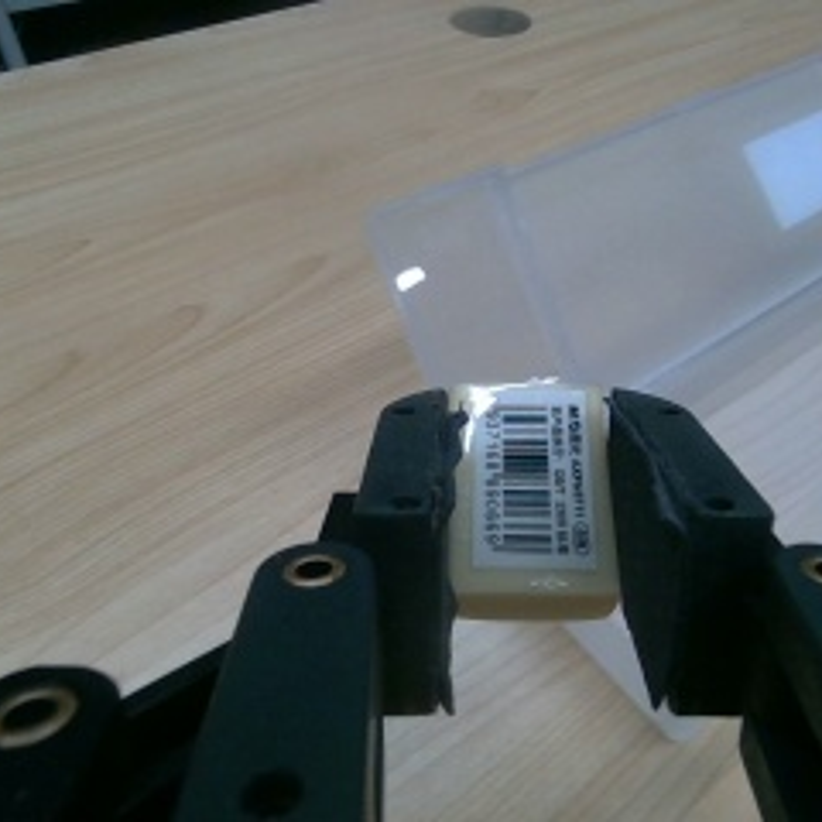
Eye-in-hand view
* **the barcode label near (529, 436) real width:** 13 mm.
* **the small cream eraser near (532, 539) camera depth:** 86 mm.
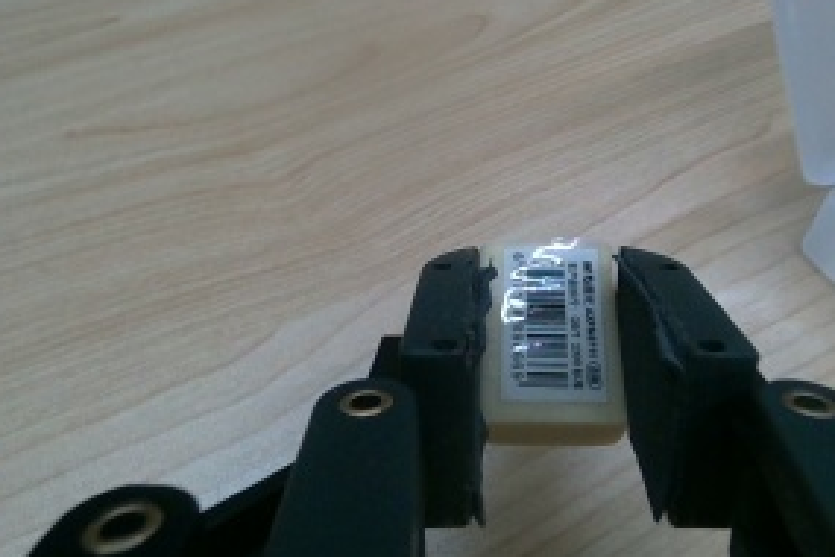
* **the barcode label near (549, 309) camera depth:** 92 mm.
